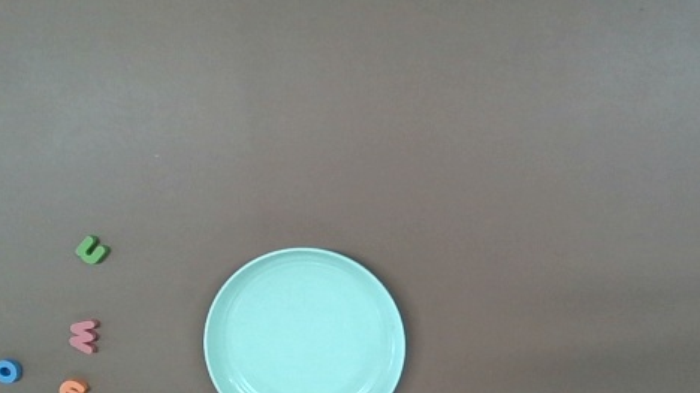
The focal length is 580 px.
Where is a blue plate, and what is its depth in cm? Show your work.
Pixel: (302, 341)
Endpoints: (204, 344), (404, 344)
Size in the image = 404 − 204 = 200 px
Physical size ≈ 19.9 cm
Depth = focal length × physical size / size in the image = 580 × 19.9 / 200 = 57.7 cm
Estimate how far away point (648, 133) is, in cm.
55.5
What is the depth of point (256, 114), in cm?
55.6
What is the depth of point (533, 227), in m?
0.573
